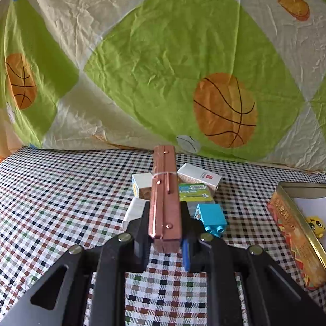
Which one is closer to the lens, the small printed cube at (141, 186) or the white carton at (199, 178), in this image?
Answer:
The small printed cube is closer to the camera.
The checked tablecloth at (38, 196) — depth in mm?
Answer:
About 214 mm from the camera.
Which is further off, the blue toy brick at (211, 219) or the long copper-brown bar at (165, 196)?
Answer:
The blue toy brick is the more distant one.
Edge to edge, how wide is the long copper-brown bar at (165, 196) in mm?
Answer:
Around 17 mm, I'd say.
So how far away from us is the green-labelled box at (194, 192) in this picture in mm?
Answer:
It's 237 mm away.
